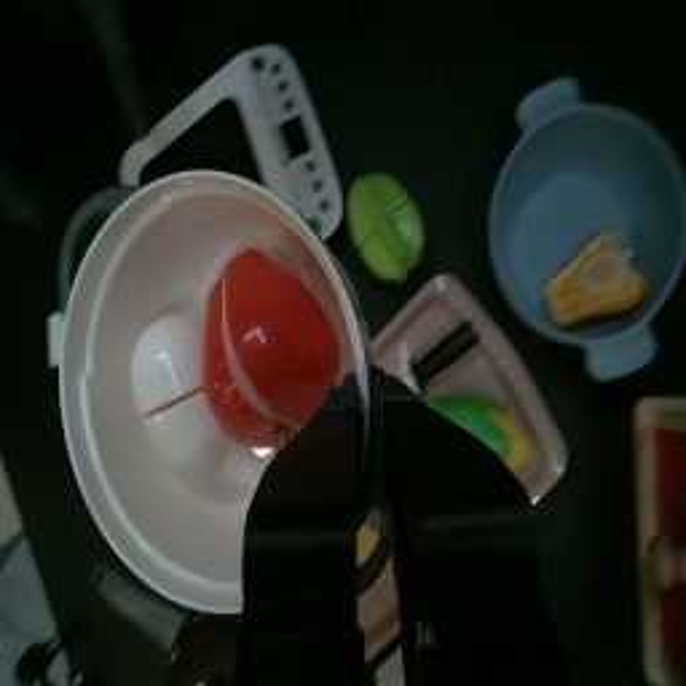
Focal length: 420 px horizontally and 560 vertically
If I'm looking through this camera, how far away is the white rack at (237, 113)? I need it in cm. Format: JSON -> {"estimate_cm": 37.6}
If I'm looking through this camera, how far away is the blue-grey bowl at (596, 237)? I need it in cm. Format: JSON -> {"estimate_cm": 30.9}
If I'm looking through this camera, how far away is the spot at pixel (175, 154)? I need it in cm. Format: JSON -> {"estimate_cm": 39.0}
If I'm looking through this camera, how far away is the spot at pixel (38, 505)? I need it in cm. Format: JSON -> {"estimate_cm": 41.3}
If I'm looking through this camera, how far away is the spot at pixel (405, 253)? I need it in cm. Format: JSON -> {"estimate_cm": 32.6}
